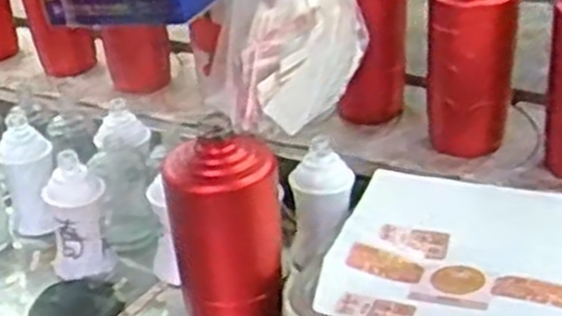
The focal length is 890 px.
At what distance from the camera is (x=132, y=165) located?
888 mm

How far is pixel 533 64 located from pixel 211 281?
52.4 centimetres

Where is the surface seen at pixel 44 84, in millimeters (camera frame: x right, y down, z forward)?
(-319, -98, 1196)

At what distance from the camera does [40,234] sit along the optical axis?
0.892m

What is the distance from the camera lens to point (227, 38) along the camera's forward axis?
67.5 cm

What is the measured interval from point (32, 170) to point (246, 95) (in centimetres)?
28.8

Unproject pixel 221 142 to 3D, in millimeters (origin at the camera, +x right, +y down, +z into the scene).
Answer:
(-44, -11, 644)

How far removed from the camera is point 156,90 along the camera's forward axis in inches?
44.80

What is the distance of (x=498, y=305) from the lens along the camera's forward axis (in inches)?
26.44

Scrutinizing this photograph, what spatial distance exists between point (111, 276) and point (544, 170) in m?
0.438

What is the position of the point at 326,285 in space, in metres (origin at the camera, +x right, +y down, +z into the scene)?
(0.036, 0.100, 0.694)

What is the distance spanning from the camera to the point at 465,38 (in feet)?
2.894

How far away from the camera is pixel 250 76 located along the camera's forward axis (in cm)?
70.1

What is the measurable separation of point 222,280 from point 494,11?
14.84 inches

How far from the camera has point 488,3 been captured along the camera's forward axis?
0.860 m

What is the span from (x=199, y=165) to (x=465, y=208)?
0.250 metres

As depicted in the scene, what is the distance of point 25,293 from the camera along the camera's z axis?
81.4cm

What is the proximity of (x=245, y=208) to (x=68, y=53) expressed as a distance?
629 mm
